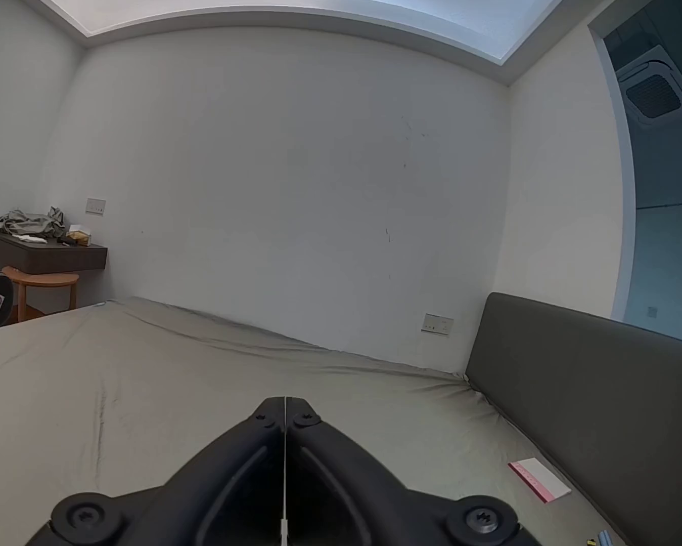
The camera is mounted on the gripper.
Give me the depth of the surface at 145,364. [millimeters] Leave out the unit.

754

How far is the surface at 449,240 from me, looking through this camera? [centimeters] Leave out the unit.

151.0

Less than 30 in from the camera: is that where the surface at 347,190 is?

no

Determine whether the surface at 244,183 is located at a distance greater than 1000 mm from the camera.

yes

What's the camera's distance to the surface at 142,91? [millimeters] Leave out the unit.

1315

